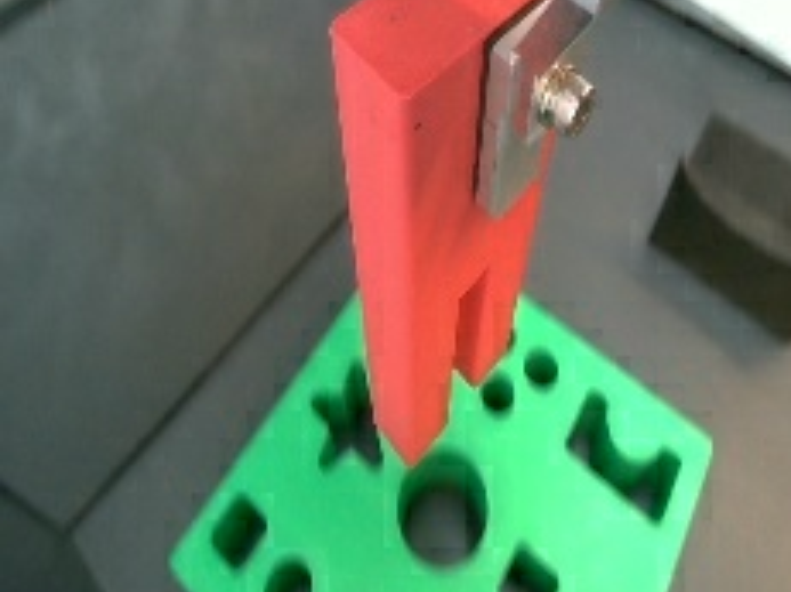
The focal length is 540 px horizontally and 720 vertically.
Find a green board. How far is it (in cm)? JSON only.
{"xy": [570, 487], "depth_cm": 31.4}
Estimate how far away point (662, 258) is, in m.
0.445
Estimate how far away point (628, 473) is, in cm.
33.4
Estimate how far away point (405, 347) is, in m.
0.175
